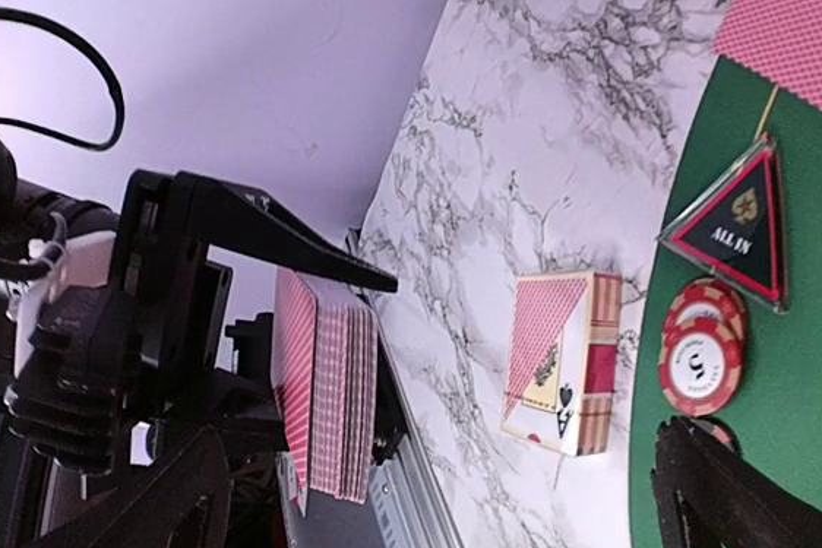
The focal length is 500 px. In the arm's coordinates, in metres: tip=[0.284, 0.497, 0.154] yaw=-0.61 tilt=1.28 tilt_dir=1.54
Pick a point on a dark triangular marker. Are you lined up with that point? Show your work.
Dark triangular marker: pixel (732, 231)
Spot straight below the gripper: (760, 419)
Gap right in the image ≈ 0.006 m (as if seen from straight overhead; perspective puts the point's pixel left of the landing spot)
Gap up in the image ≈ 0.075 m
Image right, in the arm's axes = (cos(yaw), sin(yaw)) = (cos(-0.61), sin(-0.61)) = (0.820, -0.573)
Image up, in the arm's axes = (-sin(yaw), cos(yaw)) = (0.573, 0.820)
Move = gap right × image right + gap up × image up = 0.006 × (0.820, -0.573) + 0.075 × (0.573, 0.820) = (0.048, 0.058) m
New position = tip + move = (0.284, 0.497) + (0.048, 0.058) = (0.332, 0.555) m
Length of the move = √(0.048² + 0.058²) = 0.075 m
Lined up (within 0.02 m)? 0.075 ≥ 0.02, so no
